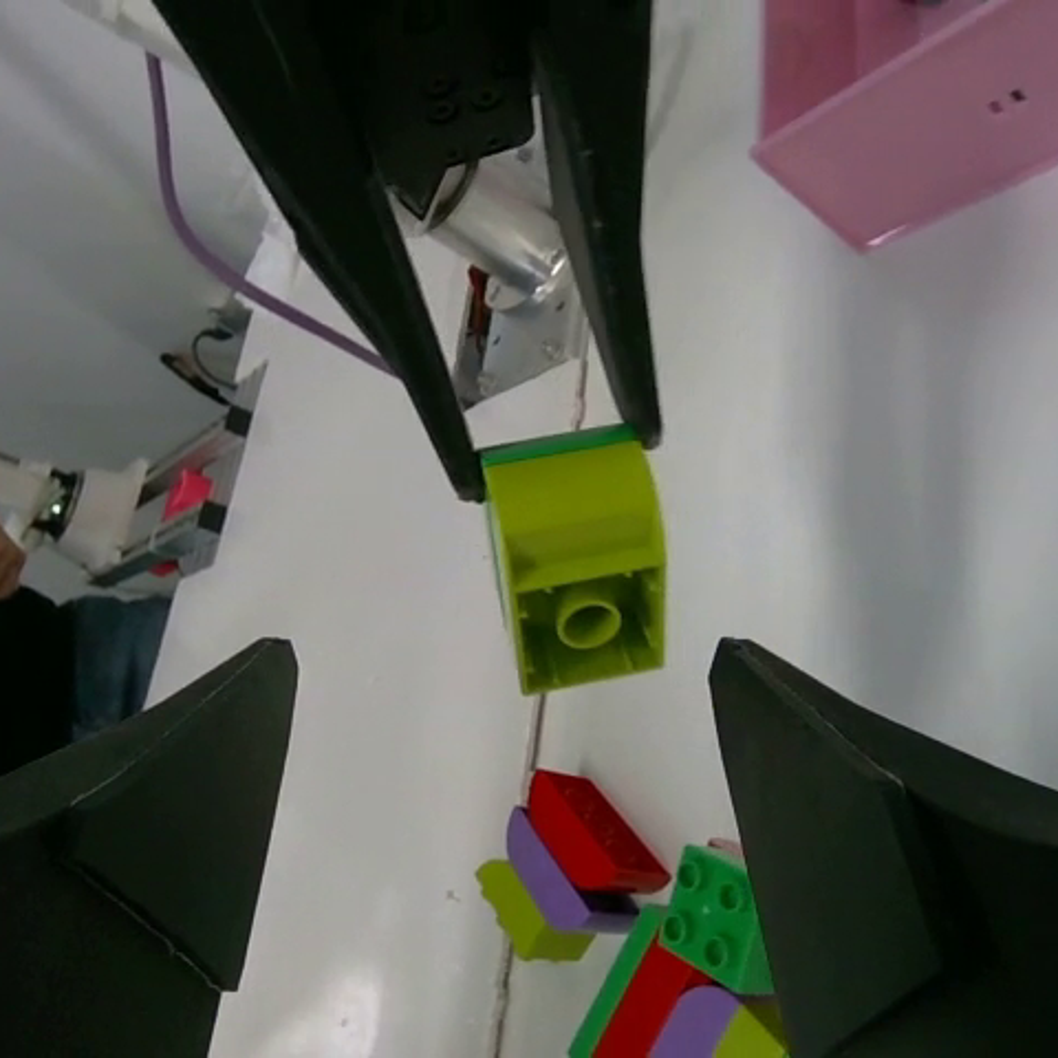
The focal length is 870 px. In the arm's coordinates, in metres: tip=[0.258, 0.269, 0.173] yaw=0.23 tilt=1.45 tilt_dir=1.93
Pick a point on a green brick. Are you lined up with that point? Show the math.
Green brick: at (713, 935)
Where the gripper would land if lowered vertically: (973, 821)
Offset right in the image ~ -0.056 m
Offset up in the image ~ -0.030 m
Image right, in the arm's axes = (cos(yaw), sin(yaw)) = (cos(0.23), sin(0.23)) = (0.974, 0.228)
Image up, in the arm's axes = (-sin(yaw), cos(yaw)) = (-0.228, 0.974)
Move = offset right * image right + offset up * image up = -0.056 * (0.974, 0.228) + (-0.030) * (-0.228, 0.974) = (-0.048, -0.042) m
New position = tip + move = (0.258, 0.269) + (-0.048, -0.042) = (0.210, 0.227) m
Length of the move = sqrt((-0.048)**2 + (-0.042)**2) = 0.064 m
Lined up (within 0.02 m)? 0.064 >= 0.02, so no
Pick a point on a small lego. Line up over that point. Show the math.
Small lego: at (580, 827)
Where the gripper would land if lowered vertically: (973, 821)
Offset right in the image ~ -0.136 m
Offset up in the image ~ 0.019 m
Image right, in the arm's axes = (cos(yaw), sin(yaw)) = (cos(0.23), sin(0.23)) = (0.974, 0.228)
Image up, in the arm's axes = (-sin(yaw), cos(yaw)) = (-0.228, 0.974)
Move = offset right * image right + offset up * image up = -0.136 * (0.974, 0.228) + 0.019 * (-0.228, 0.974) = (-0.137, -0.013) m
New position = tip + move = (0.258, 0.269) + (-0.137, -0.013) = (0.121, 0.256) m
Length of the move = sqrt((-0.137)**2 + (-0.013)**2) = 0.138 m
Lined up to begin with (within 0.02 m)? 0.138 >= 0.02, so no
